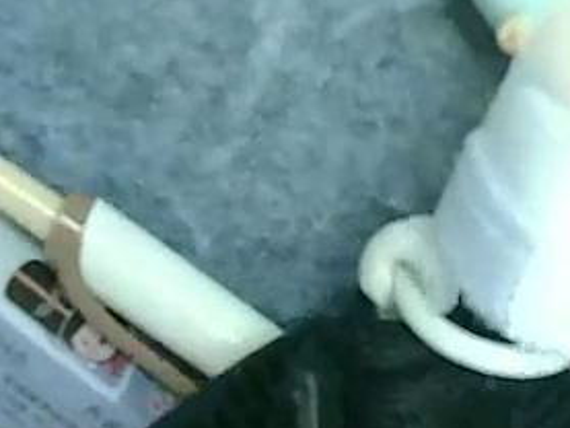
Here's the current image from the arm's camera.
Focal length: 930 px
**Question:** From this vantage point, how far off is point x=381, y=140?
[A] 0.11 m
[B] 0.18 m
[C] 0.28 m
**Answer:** A

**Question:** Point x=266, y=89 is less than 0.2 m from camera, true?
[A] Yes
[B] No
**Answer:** A

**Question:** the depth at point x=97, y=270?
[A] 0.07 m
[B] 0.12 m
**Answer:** B

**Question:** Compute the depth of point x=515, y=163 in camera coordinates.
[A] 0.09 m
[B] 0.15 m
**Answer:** A

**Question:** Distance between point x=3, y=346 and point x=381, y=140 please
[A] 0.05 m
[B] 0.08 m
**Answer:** A

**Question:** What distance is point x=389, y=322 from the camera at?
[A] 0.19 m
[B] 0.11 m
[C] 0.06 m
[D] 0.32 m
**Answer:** B

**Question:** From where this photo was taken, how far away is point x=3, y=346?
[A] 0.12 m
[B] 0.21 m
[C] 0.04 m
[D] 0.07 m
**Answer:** A

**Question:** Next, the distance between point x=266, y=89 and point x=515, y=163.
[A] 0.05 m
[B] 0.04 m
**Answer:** B

